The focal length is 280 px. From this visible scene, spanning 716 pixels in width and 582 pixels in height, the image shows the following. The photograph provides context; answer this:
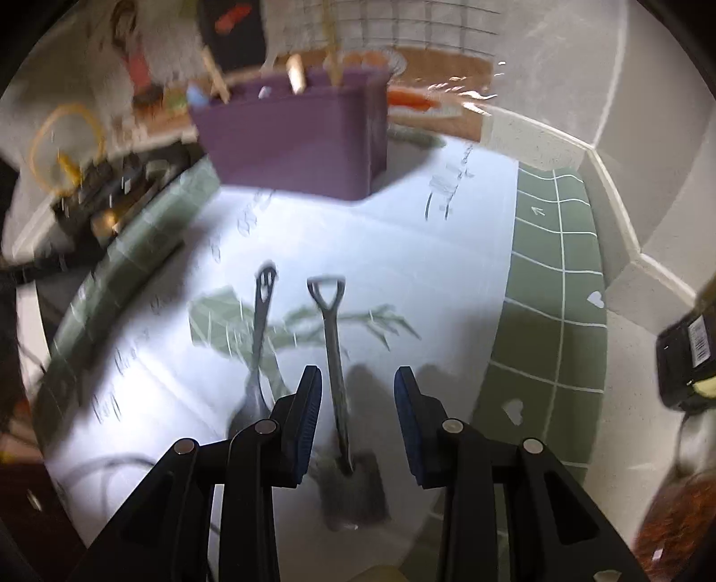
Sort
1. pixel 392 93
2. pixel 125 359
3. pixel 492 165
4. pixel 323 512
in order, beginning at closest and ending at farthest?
pixel 323 512
pixel 125 359
pixel 492 165
pixel 392 93

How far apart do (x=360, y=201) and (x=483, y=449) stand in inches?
8.44

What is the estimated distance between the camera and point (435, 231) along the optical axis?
20.7 cm

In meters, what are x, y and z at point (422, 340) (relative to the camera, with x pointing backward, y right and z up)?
(-0.162, 0.039, -0.022)

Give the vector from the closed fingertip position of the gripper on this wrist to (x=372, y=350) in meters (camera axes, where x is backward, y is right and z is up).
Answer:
(-0.032, 0.009, 0.009)

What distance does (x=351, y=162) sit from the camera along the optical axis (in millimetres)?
195

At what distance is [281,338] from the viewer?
0.170m

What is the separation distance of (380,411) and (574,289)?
0.168 meters

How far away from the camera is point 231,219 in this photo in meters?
0.238

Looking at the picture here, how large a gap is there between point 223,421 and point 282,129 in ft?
0.700

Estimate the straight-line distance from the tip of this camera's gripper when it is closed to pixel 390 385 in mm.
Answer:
29

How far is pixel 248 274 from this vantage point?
200mm

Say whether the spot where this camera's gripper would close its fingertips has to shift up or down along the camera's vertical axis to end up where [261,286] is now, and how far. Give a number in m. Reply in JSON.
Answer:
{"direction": "up", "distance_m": 0.049}

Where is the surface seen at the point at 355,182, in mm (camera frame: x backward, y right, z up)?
(-213, -1, 100)

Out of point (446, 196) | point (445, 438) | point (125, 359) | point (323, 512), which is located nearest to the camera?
point (445, 438)

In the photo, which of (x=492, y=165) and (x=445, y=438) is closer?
(x=445, y=438)

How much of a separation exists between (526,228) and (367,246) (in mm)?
143

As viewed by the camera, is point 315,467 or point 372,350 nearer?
point 315,467

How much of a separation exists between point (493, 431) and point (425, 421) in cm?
8.0

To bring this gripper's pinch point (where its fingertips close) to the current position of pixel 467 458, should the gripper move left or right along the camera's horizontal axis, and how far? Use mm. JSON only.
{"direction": "right", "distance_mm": 29}

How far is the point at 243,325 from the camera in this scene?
6.97 inches

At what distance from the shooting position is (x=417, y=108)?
282 millimetres

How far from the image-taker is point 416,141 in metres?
0.285

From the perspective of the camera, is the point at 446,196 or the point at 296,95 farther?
the point at 446,196

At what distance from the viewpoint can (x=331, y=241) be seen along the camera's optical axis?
0.209 meters

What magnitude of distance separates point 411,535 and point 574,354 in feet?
0.482

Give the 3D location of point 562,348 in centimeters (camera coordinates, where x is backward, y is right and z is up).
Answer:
(-14.3, 13.5, -2.9)
